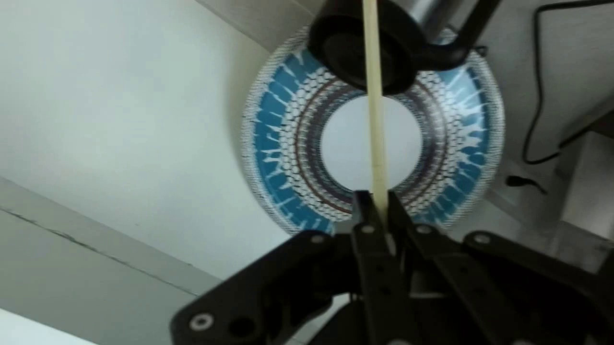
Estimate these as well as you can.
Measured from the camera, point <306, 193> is 61.0 cm away.
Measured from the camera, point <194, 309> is 8.7 cm away.
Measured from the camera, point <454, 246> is 12.1 cm away.
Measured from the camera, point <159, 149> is 57.5 cm away.
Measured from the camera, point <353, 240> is 12.2 cm away.
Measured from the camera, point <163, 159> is 57.8 cm away.
